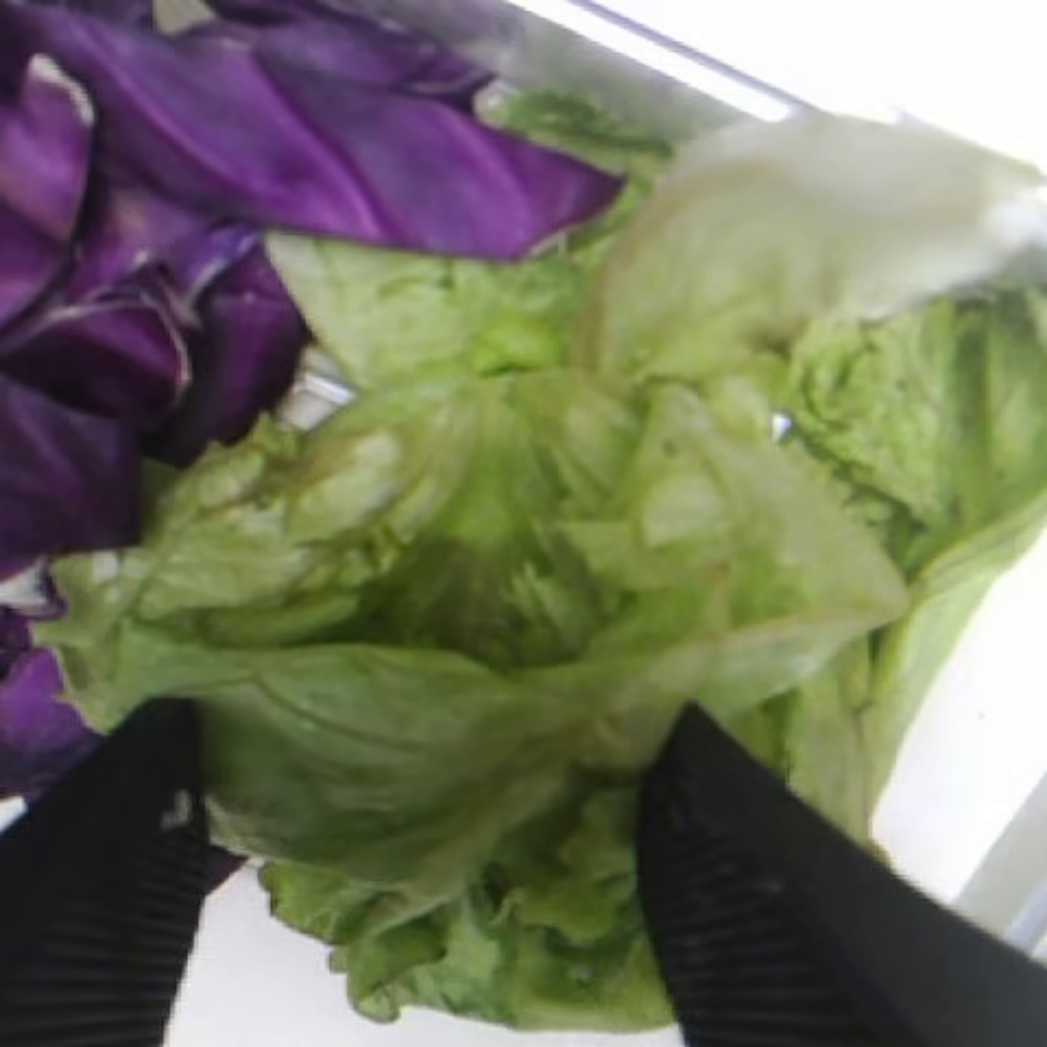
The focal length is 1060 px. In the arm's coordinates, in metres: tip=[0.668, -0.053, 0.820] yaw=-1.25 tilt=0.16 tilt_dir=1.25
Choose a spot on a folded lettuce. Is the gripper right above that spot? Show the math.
Folded lettuce: at (528, 568)
Where the gripper would land: (423, 785)
Offset right in the picture ≈ 0.011 m
Offset up in the picture ≈ 0.020 m
Picture right, in the arm's axes = (cos(yaw), sin(yaw)) = (cos(-1.25), sin(-1.25)) = (0.315, -0.949)
Picture up, in the arm's axes = (-sin(yaw), cos(yaw)) = (0.949, 0.315)
Move = offset right * picture right + offset up * picture up = 0.011 * (0.315, -0.949) + 0.020 * (0.949, 0.315) = (0.022, -0.004) m
New position = tip + move = (0.668, -0.053) + (0.022, -0.004) = (0.690, -0.057) m
Distance to move = sqrt(0.022^2 + (-0.004)^2) = 0.022 m
Lined up (within 0.02 m)? 0.022 >= 0.02, so no
